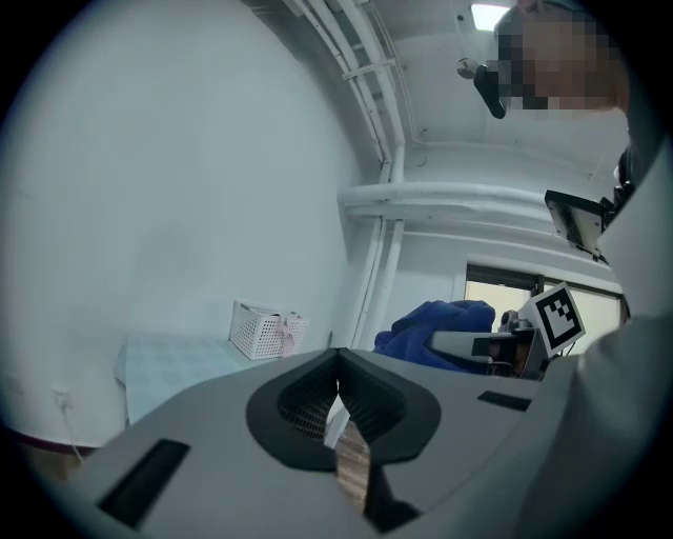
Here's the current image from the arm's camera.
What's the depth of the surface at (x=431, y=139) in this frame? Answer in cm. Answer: About 148 centimeters from the camera.
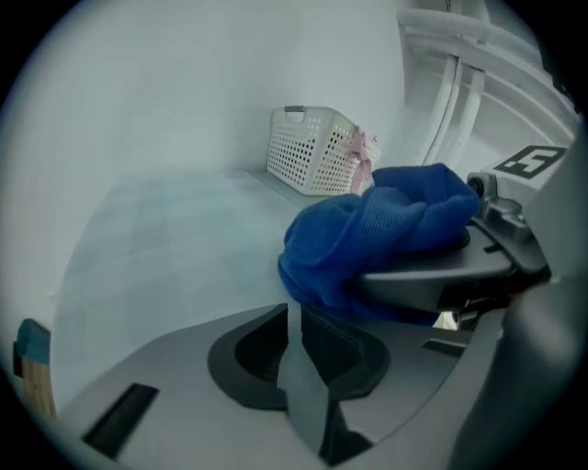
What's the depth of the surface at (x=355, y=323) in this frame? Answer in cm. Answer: About 7 centimeters from the camera.
